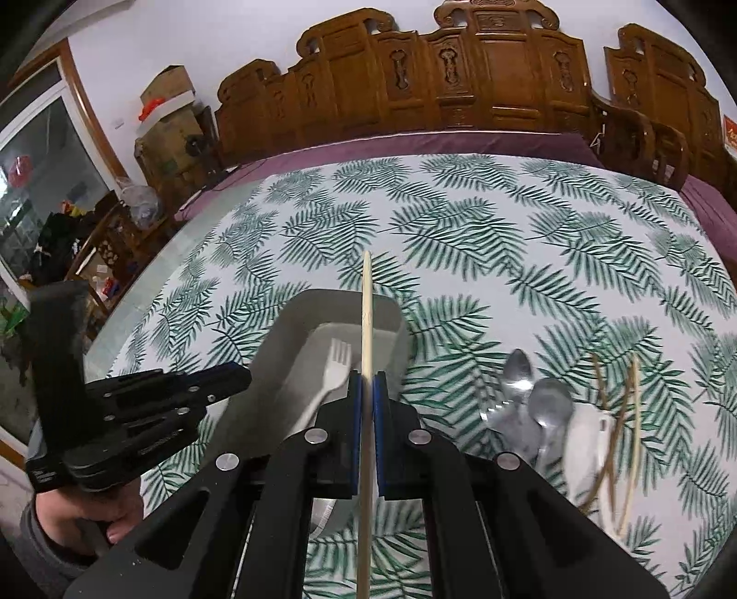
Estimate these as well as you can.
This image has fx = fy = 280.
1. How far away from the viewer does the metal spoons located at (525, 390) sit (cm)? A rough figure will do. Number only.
21
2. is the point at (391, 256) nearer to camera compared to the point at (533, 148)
Yes
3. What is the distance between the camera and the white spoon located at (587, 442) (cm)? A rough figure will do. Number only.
15
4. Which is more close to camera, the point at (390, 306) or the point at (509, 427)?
point at (509, 427)
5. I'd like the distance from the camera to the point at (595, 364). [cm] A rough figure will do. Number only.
20
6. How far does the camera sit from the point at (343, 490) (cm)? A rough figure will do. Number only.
7
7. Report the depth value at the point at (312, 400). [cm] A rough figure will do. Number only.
25
